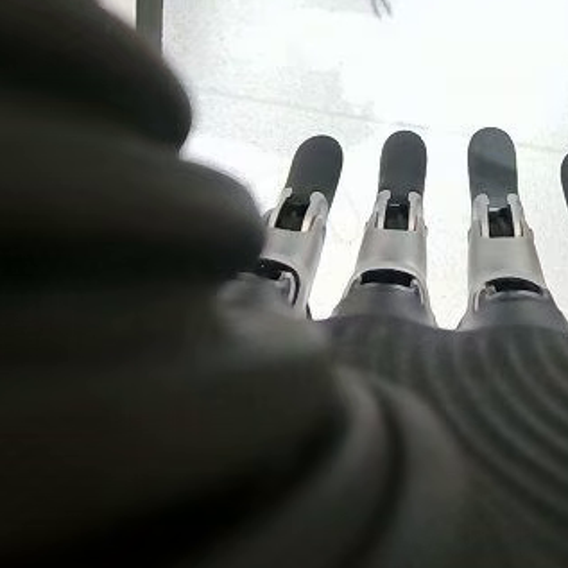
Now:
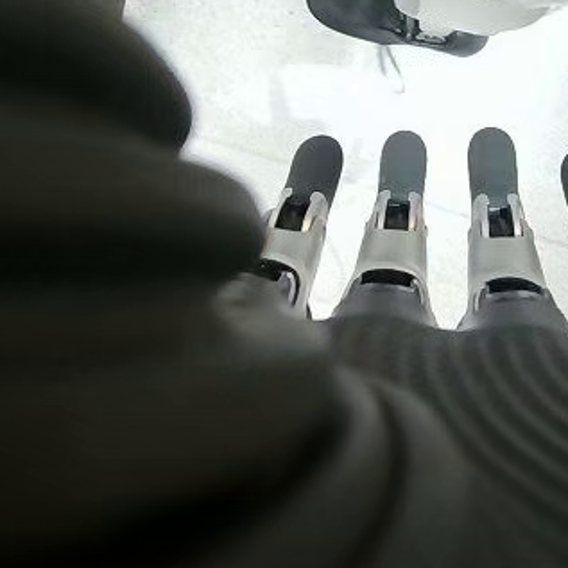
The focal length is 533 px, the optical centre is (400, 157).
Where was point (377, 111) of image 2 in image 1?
[424, 54]
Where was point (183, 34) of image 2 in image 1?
[224, 1]
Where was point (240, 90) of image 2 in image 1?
[287, 50]
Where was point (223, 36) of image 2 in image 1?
out of view
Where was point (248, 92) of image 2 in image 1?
[294, 51]
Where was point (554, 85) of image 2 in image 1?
out of view
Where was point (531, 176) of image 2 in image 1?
out of view
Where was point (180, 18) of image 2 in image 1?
out of view
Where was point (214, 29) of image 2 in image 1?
out of view
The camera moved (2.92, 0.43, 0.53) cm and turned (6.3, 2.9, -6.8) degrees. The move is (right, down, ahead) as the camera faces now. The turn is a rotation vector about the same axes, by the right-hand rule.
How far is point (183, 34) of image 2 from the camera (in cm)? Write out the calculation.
In image 1: (224, 1)
Lens distortion: small
Without the rotation = (224, 1) rotated by (-6.3, -2.9, 6.8) degrees = (215, 40)
Disparity in x = 215 - 183 = 32 px
Pixels from centre = 215 - 400 = -185 px
Depth = (focal length * move right - pixels from centre * move ahead) / disparity = (533 * 2.92 - (-185) * 0.53) / 32 = (1556.36 - (-98.05)) / 32 = 1654.41 / 32 = 51.7 cm
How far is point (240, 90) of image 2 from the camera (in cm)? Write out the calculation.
In image 1: (287, 50)
Lens distortion: small
Without the rotation = (287, 50) rotated by (-6.3, -2.9, 6.8) degrees = (271, 95)
Disparity in x = 271 - 240 = 31 px
Pixels from centre = 271 - 400 = -129 px
Depth = (focal length * move right - pixels from centre * move ahead) / disparity = (533 * 2.92 - (-129) * 0.53) / 31 = (1556.36 - (-68.37)) / 31 = 1624.73 / 31 = 52.4 cm
